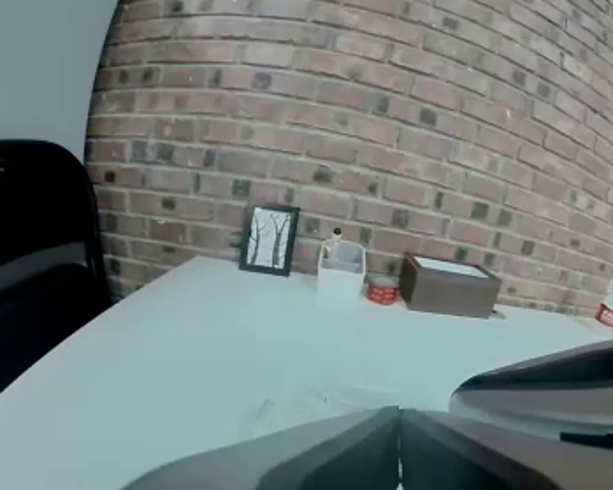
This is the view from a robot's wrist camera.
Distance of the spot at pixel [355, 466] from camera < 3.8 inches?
Yes

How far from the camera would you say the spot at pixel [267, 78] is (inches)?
21.7 inches

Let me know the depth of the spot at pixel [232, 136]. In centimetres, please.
58.8 centimetres

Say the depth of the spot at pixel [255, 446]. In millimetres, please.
65 millimetres

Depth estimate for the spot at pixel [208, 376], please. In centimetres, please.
28.6 centimetres

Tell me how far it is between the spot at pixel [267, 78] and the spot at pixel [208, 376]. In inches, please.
22.1 inches

